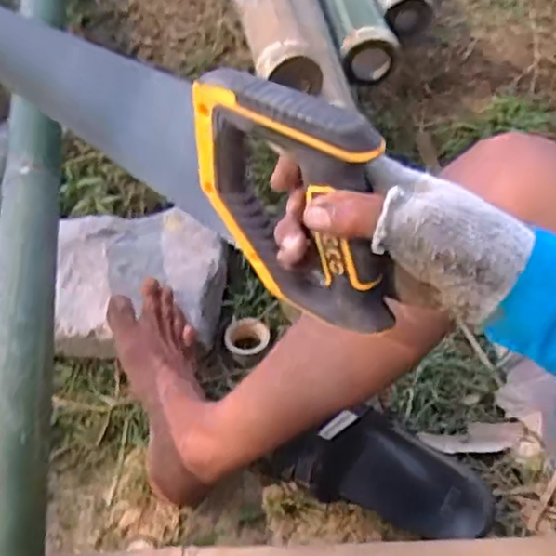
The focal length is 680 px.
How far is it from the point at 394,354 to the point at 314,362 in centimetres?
6.9

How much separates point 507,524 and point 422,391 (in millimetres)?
166

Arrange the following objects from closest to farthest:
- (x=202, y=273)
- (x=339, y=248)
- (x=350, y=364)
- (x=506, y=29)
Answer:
(x=339, y=248), (x=350, y=364), (x=202, y=273), (x=506, y=29)

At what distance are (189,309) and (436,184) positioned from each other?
1.561ft

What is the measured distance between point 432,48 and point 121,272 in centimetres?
55.7

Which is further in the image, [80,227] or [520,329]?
[80,227]

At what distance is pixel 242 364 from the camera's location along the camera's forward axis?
82.5 cm

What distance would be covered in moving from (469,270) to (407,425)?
44.0 cm

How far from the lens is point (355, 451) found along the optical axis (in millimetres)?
699

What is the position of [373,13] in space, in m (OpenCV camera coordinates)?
(0.118, -0.327, 0.874)

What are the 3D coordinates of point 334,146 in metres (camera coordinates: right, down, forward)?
(0.029, -0.067, 0.358)

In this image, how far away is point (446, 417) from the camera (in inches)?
30.61

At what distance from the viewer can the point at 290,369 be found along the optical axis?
0.595 metres

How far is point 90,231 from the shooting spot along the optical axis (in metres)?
0.889

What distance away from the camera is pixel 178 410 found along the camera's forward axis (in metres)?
0.677

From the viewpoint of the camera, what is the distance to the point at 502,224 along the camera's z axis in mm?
374

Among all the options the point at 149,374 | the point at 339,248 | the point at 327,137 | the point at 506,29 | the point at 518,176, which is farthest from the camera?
the point at 506,29

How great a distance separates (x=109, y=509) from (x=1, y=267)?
0.936ft

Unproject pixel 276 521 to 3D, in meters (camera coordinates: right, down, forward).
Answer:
(-0.001, 0.263, 0.719)

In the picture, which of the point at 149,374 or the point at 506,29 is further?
the point at 506,29

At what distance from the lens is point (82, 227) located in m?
0.897

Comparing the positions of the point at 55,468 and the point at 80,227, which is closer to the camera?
the point at 55,468

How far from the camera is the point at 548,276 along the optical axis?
0.376 meters
